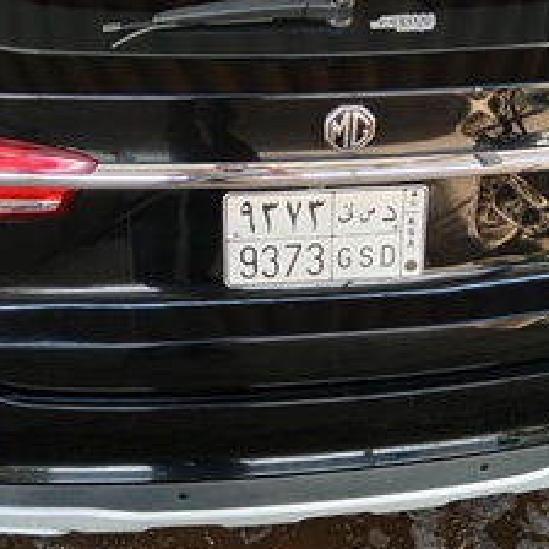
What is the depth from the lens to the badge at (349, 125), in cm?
128.9
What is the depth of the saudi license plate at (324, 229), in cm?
135.1
